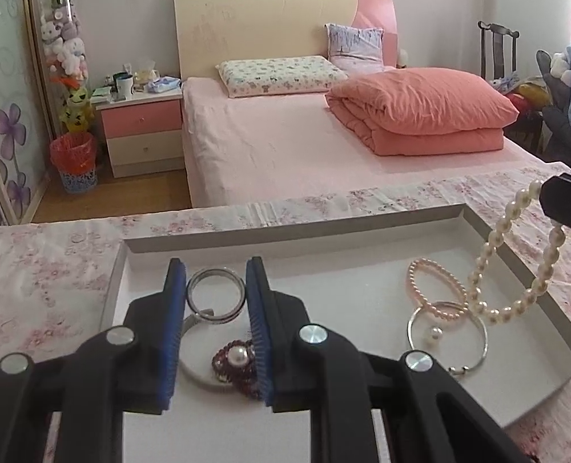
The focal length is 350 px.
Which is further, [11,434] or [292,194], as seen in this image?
[292,194]

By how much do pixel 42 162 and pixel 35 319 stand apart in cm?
191.2

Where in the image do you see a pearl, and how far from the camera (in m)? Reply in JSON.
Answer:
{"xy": [435, 333], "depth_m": 0.240}

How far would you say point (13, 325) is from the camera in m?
0.21

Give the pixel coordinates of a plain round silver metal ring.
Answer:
(216, 297)

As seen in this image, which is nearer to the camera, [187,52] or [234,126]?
[234,126]

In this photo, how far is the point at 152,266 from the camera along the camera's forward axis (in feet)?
0.85

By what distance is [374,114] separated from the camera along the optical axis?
116.8 cm

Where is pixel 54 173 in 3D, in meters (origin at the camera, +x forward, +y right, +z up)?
(1.779, -1.394, 0.325)

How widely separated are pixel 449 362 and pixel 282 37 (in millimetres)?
2093

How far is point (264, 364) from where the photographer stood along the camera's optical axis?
83mm

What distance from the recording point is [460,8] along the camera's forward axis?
221.0 cm

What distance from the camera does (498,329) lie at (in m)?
0.24

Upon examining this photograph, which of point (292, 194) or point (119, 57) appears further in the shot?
point (119, 57)

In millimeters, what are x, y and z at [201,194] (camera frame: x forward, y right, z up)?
(1143, -280, 122)

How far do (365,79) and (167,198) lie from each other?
1102 mm

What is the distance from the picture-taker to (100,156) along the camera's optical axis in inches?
71.11

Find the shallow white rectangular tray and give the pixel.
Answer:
[558, 314]

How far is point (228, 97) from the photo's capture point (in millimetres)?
1605

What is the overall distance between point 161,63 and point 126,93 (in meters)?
0.36
